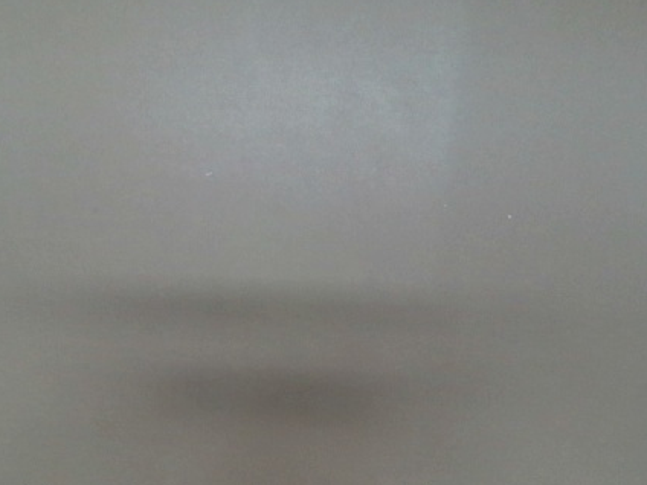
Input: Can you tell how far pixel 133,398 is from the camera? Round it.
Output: 56 centimeters
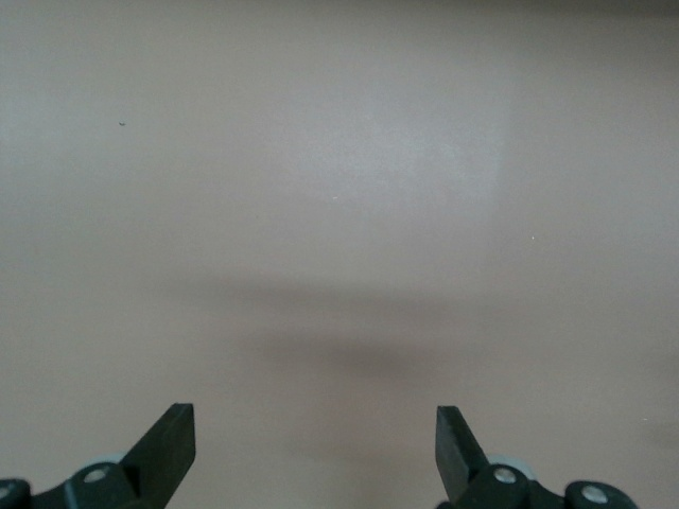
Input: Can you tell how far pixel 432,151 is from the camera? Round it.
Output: 55 centimeters
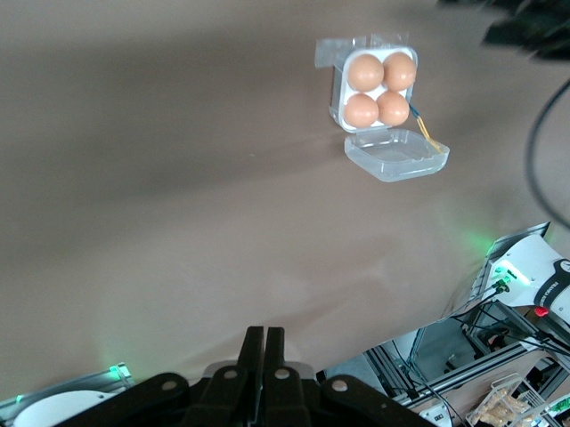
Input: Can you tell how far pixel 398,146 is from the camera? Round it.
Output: 46 centimeters
